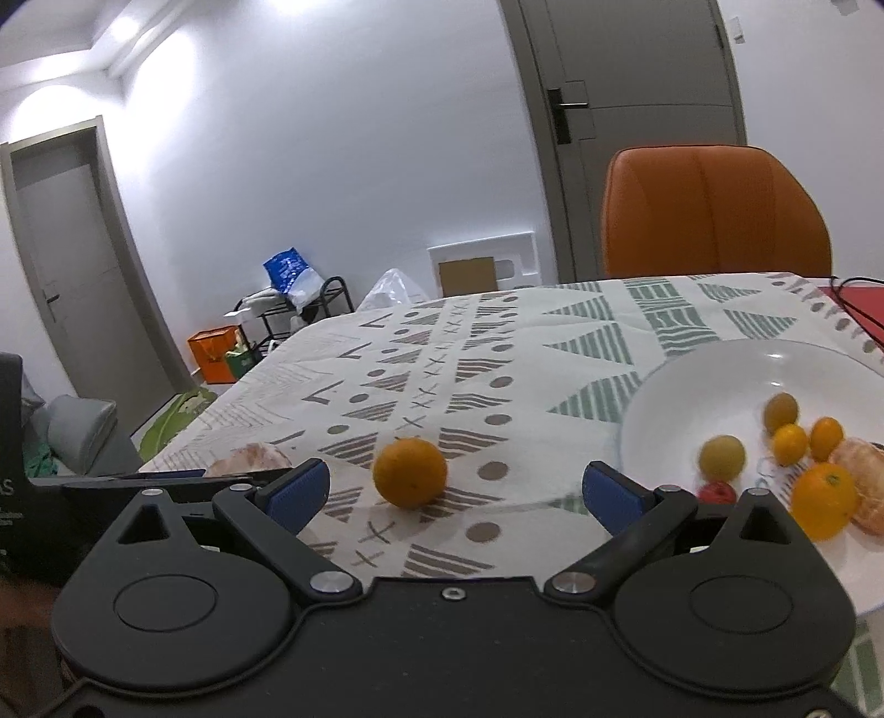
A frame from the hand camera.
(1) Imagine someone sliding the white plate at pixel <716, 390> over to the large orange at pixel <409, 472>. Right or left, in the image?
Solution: Left
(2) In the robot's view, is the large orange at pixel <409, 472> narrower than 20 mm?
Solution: No
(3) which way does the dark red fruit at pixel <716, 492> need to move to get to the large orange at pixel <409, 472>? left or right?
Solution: Left
